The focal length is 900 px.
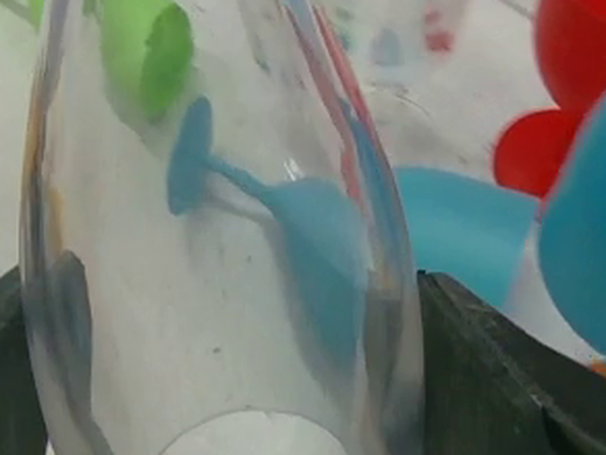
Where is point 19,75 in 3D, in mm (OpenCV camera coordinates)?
(-176, -94, 545)

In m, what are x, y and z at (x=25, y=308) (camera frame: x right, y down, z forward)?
(-0.037, 0.011, 0.120)

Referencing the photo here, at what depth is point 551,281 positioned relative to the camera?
283mm

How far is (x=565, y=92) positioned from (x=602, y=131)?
0.163m

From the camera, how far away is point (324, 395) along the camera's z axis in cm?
12.3

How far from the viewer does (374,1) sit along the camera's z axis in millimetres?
360

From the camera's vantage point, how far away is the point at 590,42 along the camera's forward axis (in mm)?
362

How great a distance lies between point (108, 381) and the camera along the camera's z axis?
0.387 ft

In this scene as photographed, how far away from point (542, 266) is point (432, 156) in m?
0.231

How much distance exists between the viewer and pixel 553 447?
8.0 centimetres

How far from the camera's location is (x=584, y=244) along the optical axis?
0.260 metres

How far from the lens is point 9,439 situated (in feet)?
0.353

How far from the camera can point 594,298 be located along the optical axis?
0.872 feet

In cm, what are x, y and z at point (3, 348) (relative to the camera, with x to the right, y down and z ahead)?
(-3.6, 1.4, 10.6)
